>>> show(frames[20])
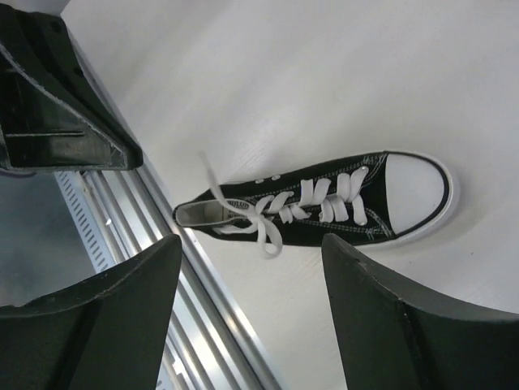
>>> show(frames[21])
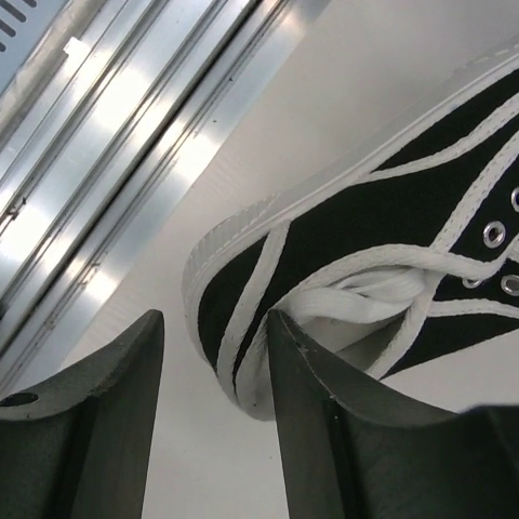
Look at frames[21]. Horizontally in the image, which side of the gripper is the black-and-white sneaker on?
Right.
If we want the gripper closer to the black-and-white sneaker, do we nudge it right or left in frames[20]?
Right.
